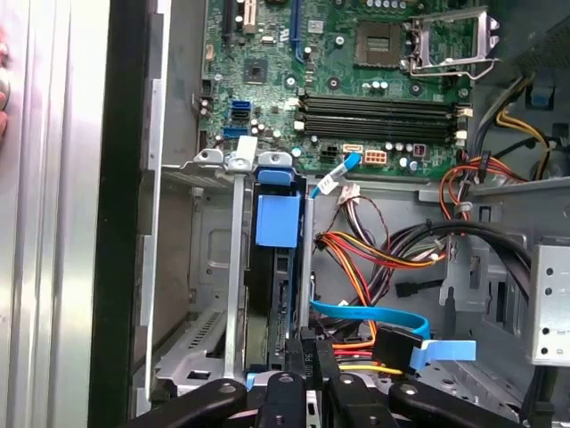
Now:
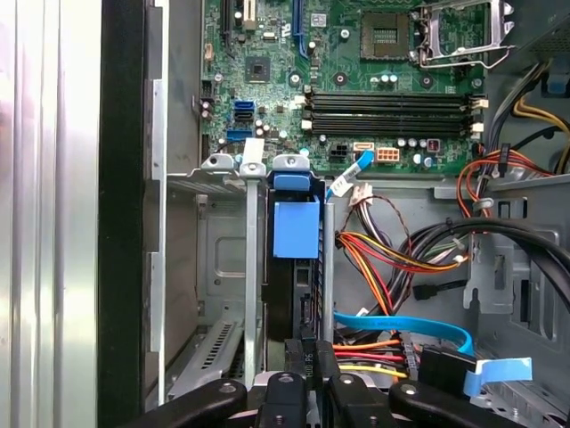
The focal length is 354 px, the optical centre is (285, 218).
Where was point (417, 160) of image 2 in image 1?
[403, 164]
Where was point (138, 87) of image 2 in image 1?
[138, 86]
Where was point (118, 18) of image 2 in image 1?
[123, 22]
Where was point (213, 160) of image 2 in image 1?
[204, 155]
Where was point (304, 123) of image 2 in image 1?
[296, 124]
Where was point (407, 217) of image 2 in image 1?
[390, 217]
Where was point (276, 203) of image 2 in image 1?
[260, 196]
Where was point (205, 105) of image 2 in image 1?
[204, 103]
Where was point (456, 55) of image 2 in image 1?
[445, 65]
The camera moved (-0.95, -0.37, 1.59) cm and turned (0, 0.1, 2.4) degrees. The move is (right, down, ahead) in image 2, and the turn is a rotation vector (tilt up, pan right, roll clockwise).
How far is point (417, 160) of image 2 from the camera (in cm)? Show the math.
In image 1: (403, 164)
Lens distortion: small
With the camera's turn undone = (403, 164) rotated by (0, -0.1, -2.4) degrees = (400, 159)
Shift in x = 400 - 417 = -17 px
Pixels from centre = 400 - 285 = 115 px
Depth = (focal length * move right - pixels from centre * move ahead) / shift = (354 * (-0.95) - 115 * 1.59) / (-17) = (-336.3 - 182.85) / (-17) = -519.15 / (-17) = 30.5 cm
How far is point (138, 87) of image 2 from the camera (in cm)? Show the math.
In image 1: (138, 86)
Lens distortion: small
With the camera's turn undone = (138, 86) rotated by (0, -0.1, -2.4) degrees = (132, 92)
Shift in x = 132 - 138 = -6 px, too small to triangulate
Estimated depth: about 14.9 cm
